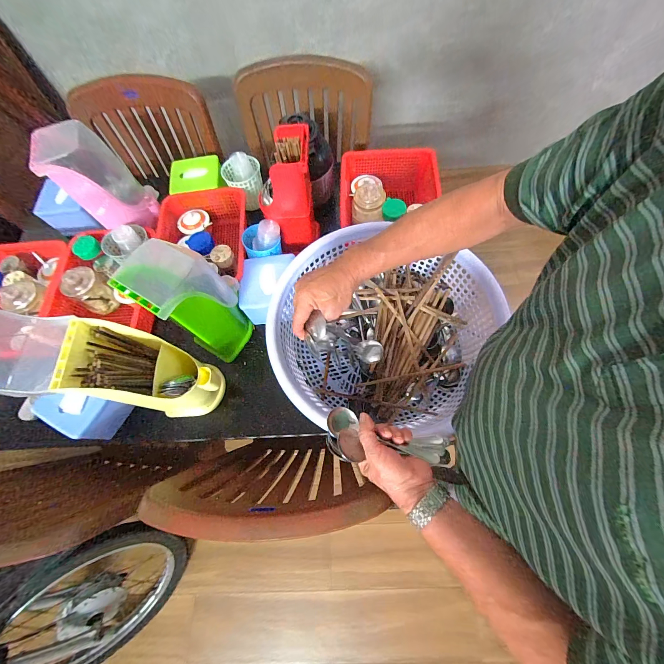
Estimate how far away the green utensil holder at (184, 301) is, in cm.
60.7
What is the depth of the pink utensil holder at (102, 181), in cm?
69.7
